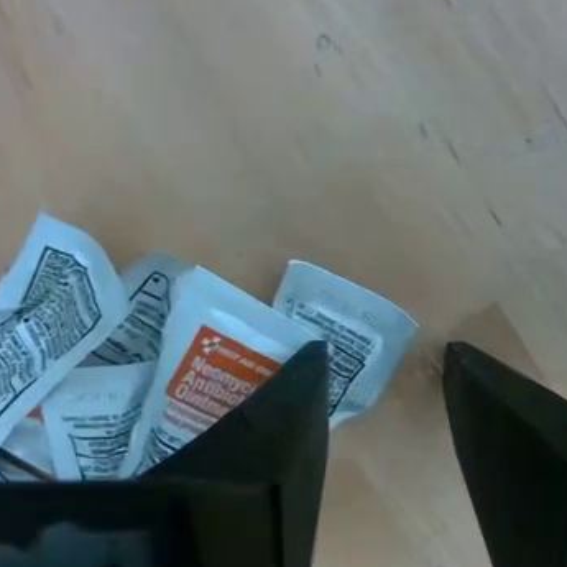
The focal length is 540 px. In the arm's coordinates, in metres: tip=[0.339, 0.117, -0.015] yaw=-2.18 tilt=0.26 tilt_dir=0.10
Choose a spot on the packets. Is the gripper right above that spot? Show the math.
Packets: at (122, 372)
Going straight down, the gripper lands at: (401, 368)
Gap right in the picture: about -0.051 m
Gap up in the picture: about 0.002 m
Picture right, in the arm's axes = (cos(yaw), sin(yaw)) = (cos(-2.18), sin(-2.18)) = (-0.572, -0.820)
Picture up, in the arm's axes = (-sin(yaw), cos(yaw)) = (0.820, -0.572)
Move = gap right * picture right + gap up * picture up = -0.051 * (-0.572, -0.820) + 0.002 * (0.820, -0.572) = (0.031, 0.041) m
Target = tip + move = (0.339, 0.117) + (0.031, 0.041) = (0.370, 0.158) m
Distance to move = sqrt(0.031^2 + 0.041^2) = 0.051 m
Lined up (within 0.02 m)? 0.051 >= 0.02, so no
